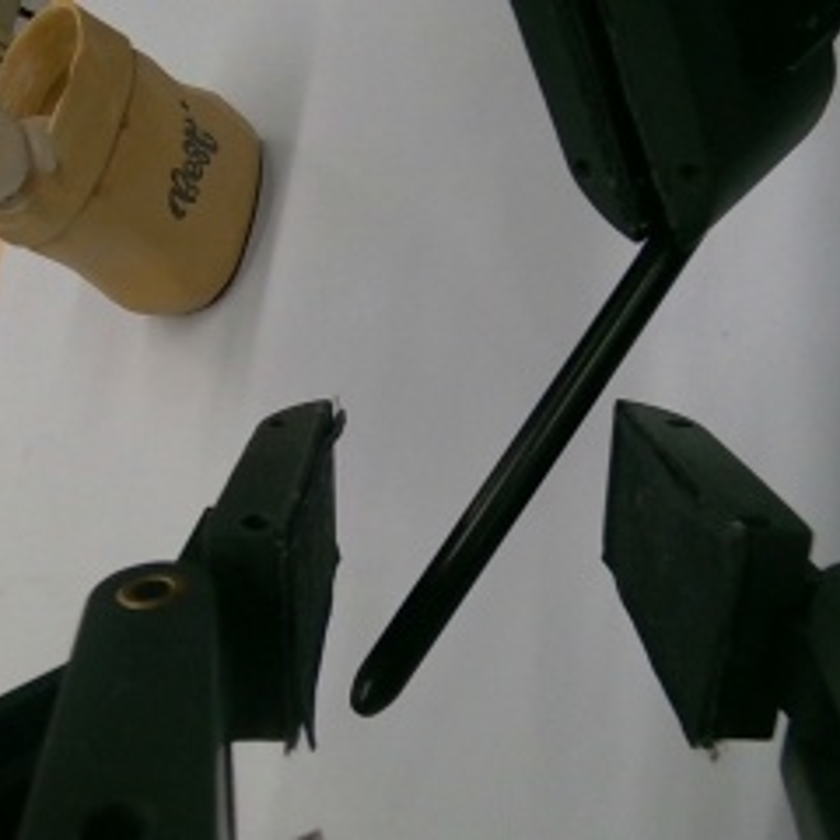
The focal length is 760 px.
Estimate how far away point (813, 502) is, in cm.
14.5
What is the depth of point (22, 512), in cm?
33.4
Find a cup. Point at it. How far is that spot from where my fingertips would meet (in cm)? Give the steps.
Where the fingertips would meet: pixel (461, 468), depth ~ 11.4 cm
Cup: pixel (127, 166), depth ~ 23.7 cm
Forward = object depth - fingertip depth = 23.7 - 11.4 = 12.3 cm
Right of the fingertips ~ -9.4 cm
Down from the fingertips ~ -8.7 cm
Straight-line distance = sqrt(forward**2 + right**2 + down**2) = sqrt(12.3**2 + (-9.4)**2 + (-8.7)**2) = 17.8 cm
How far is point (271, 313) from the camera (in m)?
0.261
